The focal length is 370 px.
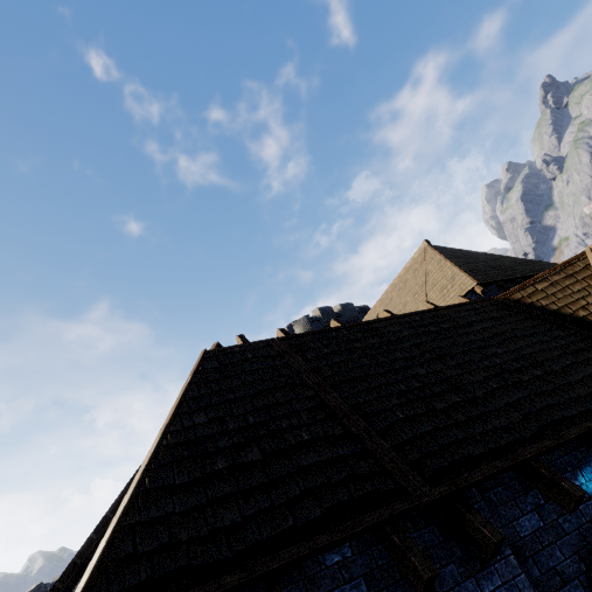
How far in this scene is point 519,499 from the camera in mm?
4655

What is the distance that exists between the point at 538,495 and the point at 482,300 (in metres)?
5.24

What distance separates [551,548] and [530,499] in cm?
54

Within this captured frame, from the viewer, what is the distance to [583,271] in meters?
8.83

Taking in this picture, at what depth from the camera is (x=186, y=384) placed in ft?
17.4

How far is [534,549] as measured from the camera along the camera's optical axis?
4.31 meters

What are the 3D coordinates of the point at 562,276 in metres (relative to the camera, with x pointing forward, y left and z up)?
(9.01, -6.05, 0.38)

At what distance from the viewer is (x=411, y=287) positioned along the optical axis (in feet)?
74.6

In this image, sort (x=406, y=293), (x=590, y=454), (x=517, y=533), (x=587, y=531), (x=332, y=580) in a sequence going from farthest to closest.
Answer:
1. (x=406, y=293)
2. (x=590, y=454)
3. (x=587, y=531)
4. (x=517, y=533)
5. (x=332, y=580)

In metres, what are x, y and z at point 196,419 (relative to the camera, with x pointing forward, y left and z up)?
(4.64, 1.29, -1.62)

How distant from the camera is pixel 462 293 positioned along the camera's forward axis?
16.9m

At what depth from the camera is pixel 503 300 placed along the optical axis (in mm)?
9252

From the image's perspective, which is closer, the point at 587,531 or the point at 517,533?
the point at 517,533

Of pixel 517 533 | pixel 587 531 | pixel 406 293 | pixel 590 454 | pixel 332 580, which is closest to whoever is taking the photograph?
pixel 332 580

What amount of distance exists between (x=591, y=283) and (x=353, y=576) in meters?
8.17

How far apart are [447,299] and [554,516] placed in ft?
46.5

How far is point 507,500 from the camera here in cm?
460

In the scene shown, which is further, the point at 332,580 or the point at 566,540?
the point at 566,540

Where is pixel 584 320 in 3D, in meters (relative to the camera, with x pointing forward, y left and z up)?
(8.01, -5.87, -0.57)

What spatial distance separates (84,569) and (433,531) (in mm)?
5346

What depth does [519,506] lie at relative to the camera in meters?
4.60

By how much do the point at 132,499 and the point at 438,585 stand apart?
3.19m
